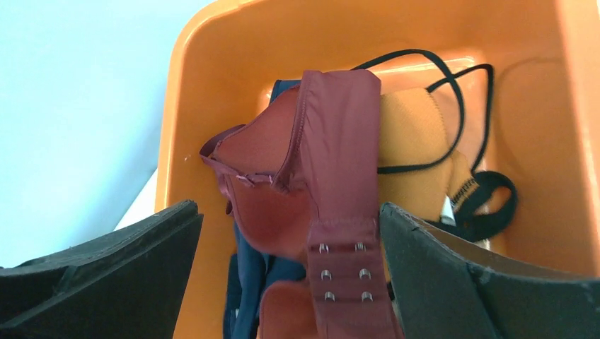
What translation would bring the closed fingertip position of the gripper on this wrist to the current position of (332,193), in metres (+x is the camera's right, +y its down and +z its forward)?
(0.022, -0.007, -0.002)

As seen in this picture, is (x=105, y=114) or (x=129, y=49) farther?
(x=105, y=114)

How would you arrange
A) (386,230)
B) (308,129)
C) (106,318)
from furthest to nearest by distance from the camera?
(308,129), (386,230), (106,318)

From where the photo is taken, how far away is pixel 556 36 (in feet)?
0.49

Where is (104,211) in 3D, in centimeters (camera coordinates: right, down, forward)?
(-27.6, 5.4, 43.2)

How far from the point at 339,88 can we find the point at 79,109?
30.6cm

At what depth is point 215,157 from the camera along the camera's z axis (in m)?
0.24

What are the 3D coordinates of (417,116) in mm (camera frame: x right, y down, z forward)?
(81, -39, 209)

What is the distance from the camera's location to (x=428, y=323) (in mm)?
92

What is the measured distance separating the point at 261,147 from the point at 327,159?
81 mm

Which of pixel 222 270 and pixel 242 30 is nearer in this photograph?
pixel 242 30

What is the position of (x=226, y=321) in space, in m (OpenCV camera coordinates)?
(-0.063, 0.130, 0.267)

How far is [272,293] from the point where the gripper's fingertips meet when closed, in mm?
95

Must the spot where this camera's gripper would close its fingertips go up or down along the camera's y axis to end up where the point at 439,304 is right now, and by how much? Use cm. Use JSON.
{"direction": "down", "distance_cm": 2.0}

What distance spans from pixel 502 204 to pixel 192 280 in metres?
0.24

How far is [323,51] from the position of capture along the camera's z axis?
0.27 m

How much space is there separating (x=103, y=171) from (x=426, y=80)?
39.6cm

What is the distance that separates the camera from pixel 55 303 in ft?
0.20

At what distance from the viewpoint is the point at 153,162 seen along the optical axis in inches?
16.70

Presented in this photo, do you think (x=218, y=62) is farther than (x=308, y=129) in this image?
Yes

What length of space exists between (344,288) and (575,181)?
11.8 centimetres

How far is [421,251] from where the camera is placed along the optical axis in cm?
9.7

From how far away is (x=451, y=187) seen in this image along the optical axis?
197 mm

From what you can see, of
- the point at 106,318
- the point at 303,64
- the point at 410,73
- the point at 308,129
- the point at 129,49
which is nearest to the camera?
the point at 106,318

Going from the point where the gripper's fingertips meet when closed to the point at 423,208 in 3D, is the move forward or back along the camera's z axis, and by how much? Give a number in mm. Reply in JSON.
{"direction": "forward", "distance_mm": 46}

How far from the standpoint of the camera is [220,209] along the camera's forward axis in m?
0.28

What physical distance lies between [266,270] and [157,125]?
0.27 metres
